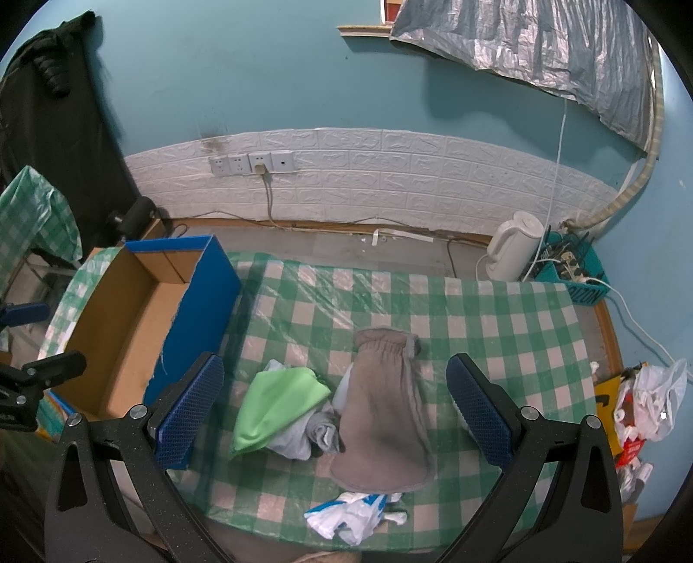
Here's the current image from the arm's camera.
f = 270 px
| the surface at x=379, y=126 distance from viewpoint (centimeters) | 67.8 |
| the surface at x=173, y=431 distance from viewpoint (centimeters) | 6.2 |
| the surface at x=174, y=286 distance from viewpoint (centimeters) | 43.8 |
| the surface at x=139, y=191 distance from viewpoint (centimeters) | 98.4 |
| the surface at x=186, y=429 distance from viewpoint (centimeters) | 7.0 |
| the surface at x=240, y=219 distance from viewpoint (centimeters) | 106.7 |
